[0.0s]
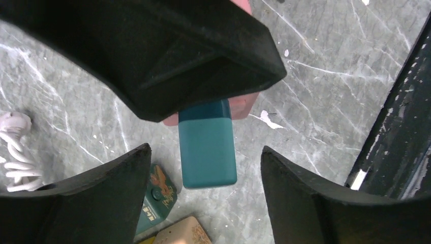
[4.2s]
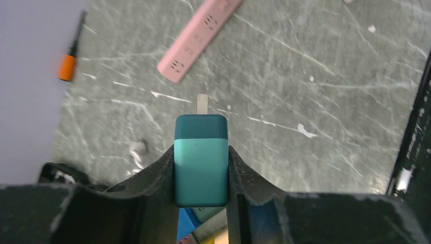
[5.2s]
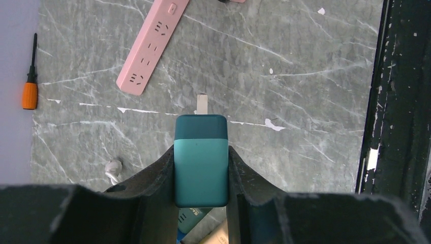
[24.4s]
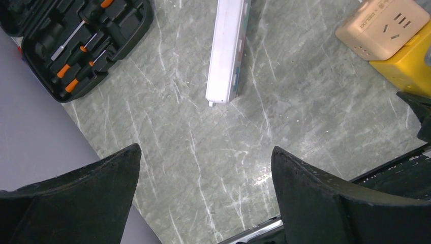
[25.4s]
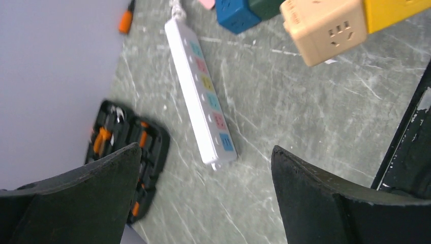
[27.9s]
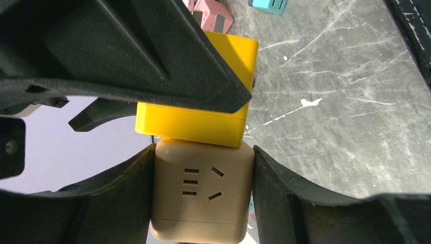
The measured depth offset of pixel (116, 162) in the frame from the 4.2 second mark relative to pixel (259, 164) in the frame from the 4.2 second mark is 11.6 cm.
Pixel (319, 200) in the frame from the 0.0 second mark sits 6.6 cm from the camera.
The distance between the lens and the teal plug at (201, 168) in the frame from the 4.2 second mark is 10.4 cm.
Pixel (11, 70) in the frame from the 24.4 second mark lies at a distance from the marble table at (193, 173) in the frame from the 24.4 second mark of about 42.0 cm.
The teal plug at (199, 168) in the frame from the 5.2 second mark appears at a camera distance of 10.6 cm.
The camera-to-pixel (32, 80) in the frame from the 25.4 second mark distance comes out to 53.8 cm.
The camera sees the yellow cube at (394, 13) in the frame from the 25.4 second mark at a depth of 17.9 cm.
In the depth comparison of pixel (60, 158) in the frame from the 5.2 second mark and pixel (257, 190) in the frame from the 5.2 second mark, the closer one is pixel (257, 190) in the frame from the 5.2 second mark.
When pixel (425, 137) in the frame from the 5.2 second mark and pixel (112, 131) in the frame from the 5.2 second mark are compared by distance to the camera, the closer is pixel (425, 137) in the frame from the 5.2 second mark.
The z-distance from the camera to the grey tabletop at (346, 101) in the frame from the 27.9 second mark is 28.3 cm.
